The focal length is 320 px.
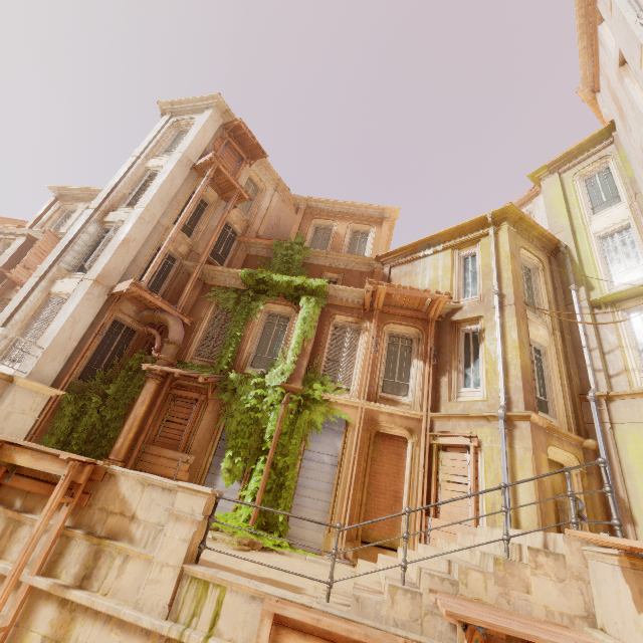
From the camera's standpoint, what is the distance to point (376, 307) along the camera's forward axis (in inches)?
515

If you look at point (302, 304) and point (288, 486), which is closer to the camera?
point (288, 486)

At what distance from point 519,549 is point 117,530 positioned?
6422mm

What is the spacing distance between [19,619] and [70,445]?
6283 millimetres

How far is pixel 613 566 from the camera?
3938 millimetres

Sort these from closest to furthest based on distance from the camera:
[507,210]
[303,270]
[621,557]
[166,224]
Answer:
[621,557]
[507,210]
[166,224]
[303,270]

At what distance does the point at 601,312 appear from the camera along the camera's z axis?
10875 mm

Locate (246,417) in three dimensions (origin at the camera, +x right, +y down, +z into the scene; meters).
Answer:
(-2.57, 3.29, 11.04)

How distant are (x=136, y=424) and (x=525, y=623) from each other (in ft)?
35.4

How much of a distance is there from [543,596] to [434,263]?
12399mm

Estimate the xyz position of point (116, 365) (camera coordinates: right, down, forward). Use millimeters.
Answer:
(-7584, 1613, 11867)

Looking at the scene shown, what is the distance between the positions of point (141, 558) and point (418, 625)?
4.24 m

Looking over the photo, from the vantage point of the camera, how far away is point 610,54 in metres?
12.9

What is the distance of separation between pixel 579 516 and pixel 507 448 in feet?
7.85

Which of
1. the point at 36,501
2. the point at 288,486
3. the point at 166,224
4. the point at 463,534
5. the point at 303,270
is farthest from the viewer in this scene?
the point at 303,270

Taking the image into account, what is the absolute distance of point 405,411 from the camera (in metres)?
11.1

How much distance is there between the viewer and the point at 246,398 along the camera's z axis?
11.4m

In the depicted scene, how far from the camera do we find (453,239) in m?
14.4

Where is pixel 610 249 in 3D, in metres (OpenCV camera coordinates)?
(11.66, -2.90, 12.98)

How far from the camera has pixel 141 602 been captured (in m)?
4.75

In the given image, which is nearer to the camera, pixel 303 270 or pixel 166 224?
pixel 166 224

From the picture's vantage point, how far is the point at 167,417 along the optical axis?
11.6m

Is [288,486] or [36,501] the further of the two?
[288,486]
